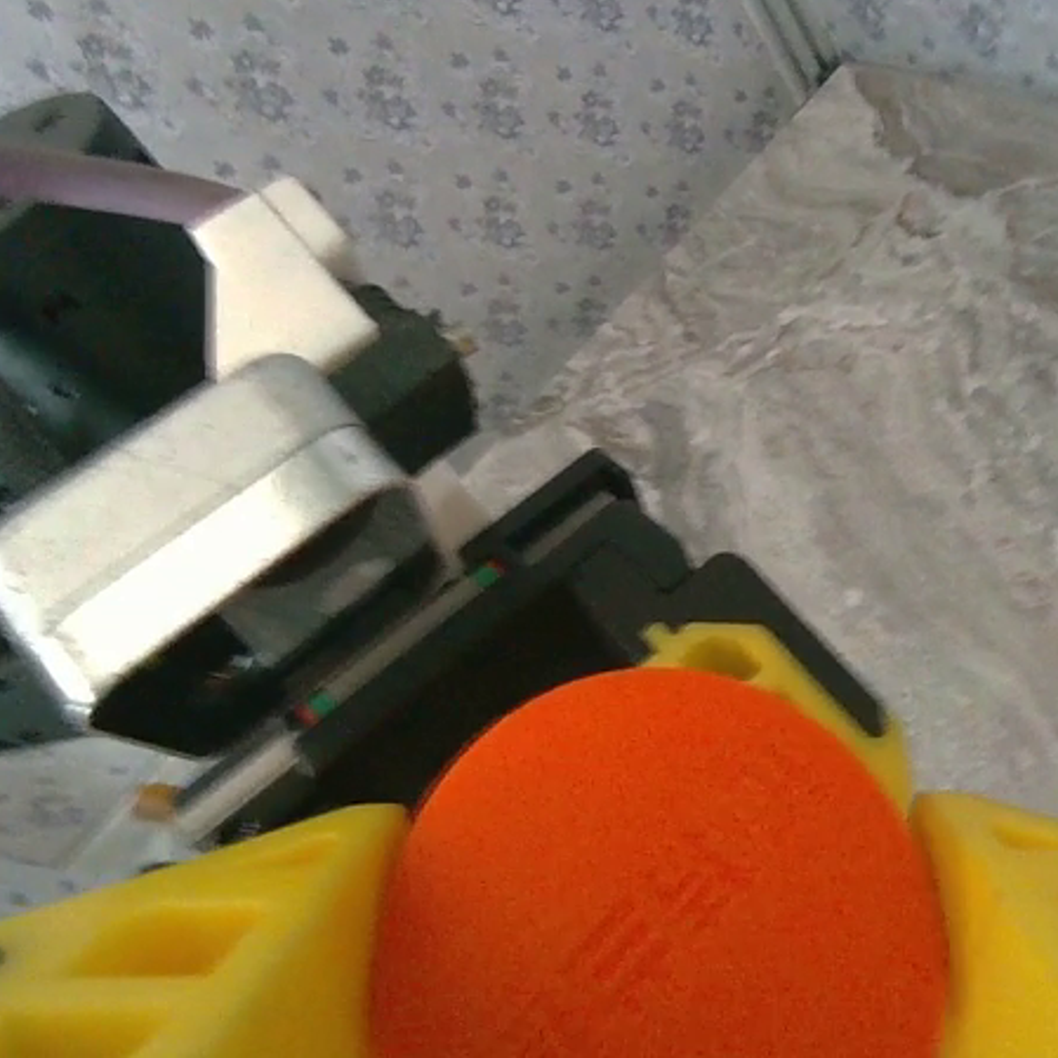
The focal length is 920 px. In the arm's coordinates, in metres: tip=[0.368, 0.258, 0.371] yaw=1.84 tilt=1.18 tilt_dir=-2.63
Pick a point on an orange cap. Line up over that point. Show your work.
Orange cap: pixel (656, 868)
Spot straight below the gripper: (661, 841)
Error right in the picture ≈ 0.007 m
Error up in the picture ≈ -0.006 m
Picture right, in the arm's axes = (cos(yaw), sin(yaw)) = (cos(1.84), sin(1.84)) = (-0.266, 0.964)
Picture up, in the arm's axes = (-sin(yaw), cos(yaw)) = (-0.964, -0.266)
Move = error right × picture right + error up × picture up = 0.007 × (-0.266, 0.964) + (-0.006) × (-0.964, -0.266) = (0.004, 0.008) m
Target = tip + move = (0.368, 0.258) + (0.004, 0.008) = (0.372, 0.266) m
Length of the move = √(0.004² + 0.008²) = 0.009 m
Already lined up (within 0.02 m)? 0.009 < 0.02, so yes
